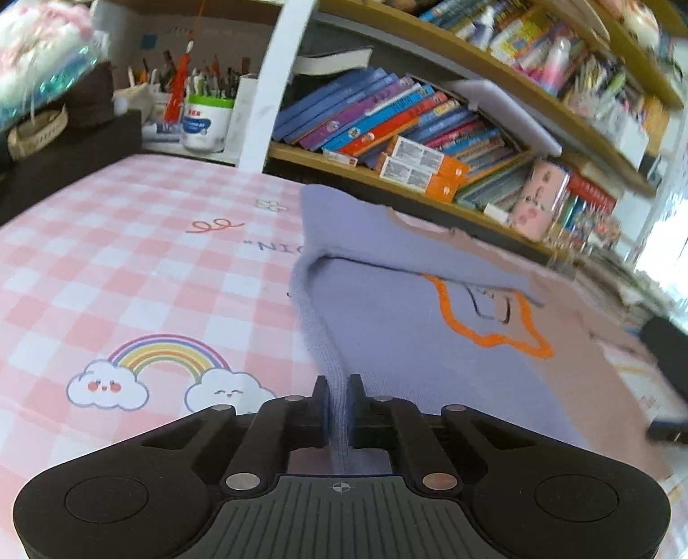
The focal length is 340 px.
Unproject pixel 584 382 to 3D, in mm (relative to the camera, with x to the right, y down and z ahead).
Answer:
(224, 91, 242)

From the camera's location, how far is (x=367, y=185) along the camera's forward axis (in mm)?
573

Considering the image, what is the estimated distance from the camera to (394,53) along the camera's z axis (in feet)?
1.827

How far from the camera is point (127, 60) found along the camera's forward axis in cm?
54.0

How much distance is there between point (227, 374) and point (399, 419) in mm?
106

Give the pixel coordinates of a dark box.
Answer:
(72, 140)

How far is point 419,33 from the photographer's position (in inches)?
17.46

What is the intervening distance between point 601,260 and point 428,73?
538 mm

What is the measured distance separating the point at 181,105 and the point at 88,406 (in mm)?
507

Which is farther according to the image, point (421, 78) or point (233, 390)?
point (421, 78)

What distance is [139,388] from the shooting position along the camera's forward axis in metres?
0.131

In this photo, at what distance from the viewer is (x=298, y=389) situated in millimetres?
166

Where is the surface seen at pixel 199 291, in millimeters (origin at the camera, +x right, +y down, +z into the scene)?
(-95, 7, 208)

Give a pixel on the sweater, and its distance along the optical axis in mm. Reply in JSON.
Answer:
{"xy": [409, 352], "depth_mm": 204}

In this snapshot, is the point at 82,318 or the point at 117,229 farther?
the point at 117,229

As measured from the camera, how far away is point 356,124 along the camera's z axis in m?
0.553

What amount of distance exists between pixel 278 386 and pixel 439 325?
0.461ft

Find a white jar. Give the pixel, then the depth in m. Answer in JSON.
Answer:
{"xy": [205, 122], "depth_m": 0.492}

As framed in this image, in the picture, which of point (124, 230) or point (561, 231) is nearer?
point (124, 230)

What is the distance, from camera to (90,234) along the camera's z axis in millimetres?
217
